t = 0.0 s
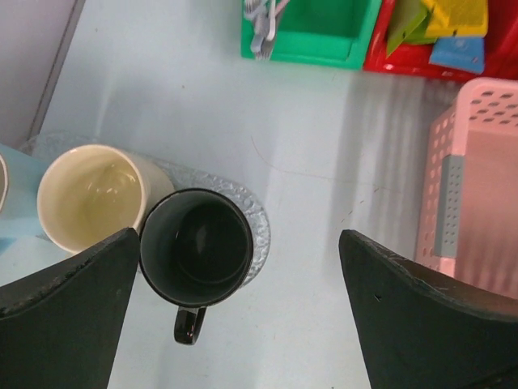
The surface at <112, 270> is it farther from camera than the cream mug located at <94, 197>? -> no
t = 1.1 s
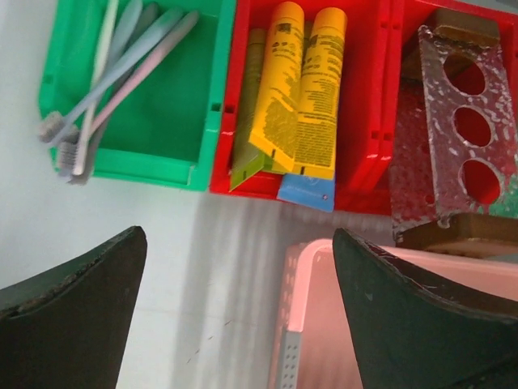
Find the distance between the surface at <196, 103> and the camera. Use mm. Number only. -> 318
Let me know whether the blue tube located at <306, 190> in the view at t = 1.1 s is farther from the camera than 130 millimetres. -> yes
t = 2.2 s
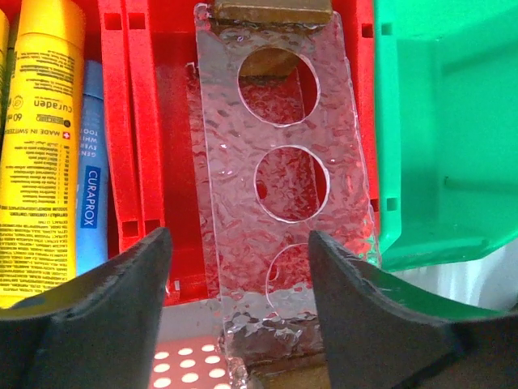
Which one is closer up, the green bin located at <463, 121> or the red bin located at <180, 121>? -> red bin
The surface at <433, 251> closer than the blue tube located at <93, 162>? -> no
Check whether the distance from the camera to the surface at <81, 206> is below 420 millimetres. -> yes
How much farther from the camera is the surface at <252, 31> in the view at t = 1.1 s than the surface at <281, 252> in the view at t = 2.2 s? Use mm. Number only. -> 148
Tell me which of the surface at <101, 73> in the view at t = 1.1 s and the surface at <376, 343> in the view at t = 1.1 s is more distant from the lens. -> surface at <101, 73> in the view at t = 1.1 s
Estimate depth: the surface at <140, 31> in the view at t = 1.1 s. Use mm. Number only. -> 298
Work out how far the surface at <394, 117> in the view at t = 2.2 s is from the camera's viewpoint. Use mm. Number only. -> 183
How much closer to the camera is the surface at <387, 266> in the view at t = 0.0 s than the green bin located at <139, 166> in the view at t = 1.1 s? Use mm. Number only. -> 165
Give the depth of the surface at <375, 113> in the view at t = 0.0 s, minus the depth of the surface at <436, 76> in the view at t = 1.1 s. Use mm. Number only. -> 88
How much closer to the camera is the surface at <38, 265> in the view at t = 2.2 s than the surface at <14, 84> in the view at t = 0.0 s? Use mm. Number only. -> 222
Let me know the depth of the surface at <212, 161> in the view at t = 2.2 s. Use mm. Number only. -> 152
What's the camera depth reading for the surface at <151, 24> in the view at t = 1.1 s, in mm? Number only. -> 304
